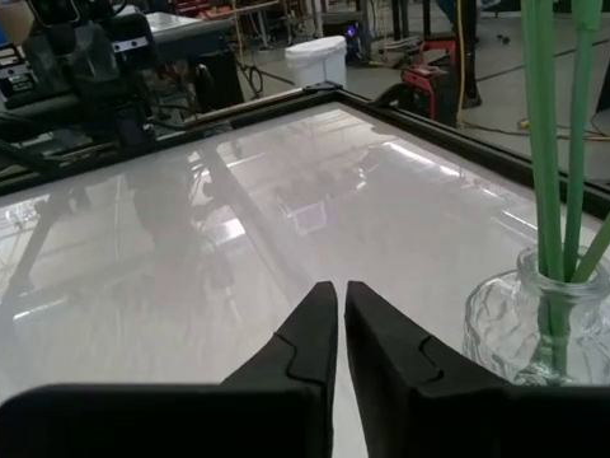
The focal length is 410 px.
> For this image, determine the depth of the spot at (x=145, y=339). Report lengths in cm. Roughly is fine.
31 centimeters
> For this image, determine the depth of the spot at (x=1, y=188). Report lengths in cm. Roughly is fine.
66 centimeters
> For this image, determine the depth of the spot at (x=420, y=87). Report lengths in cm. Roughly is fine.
313 centimeters
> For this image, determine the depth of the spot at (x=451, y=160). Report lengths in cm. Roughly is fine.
48 centimeters
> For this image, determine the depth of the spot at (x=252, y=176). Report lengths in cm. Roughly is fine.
55 centimeters
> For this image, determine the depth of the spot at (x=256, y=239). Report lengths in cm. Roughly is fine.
41 centimeters
